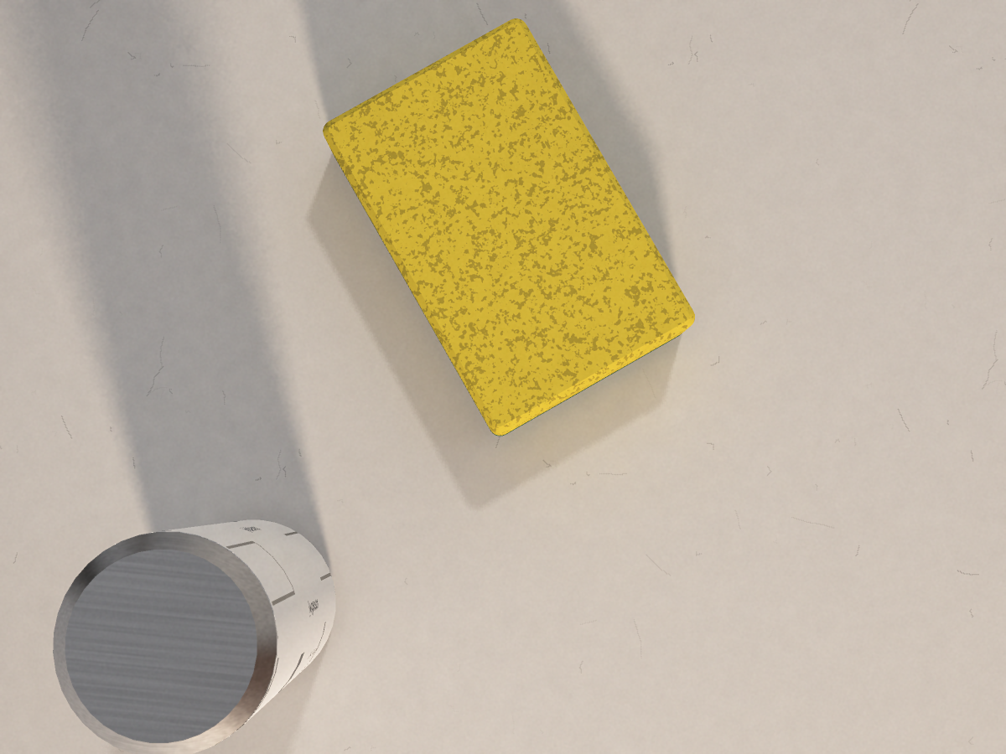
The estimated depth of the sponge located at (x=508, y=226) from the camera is 461 mm.
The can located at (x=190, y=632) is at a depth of 350 mm.
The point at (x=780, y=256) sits 492 mm from the camera.
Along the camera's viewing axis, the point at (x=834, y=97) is 496 mm out.
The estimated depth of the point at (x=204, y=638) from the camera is 350 mm.
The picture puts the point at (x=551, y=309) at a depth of 459 mm.
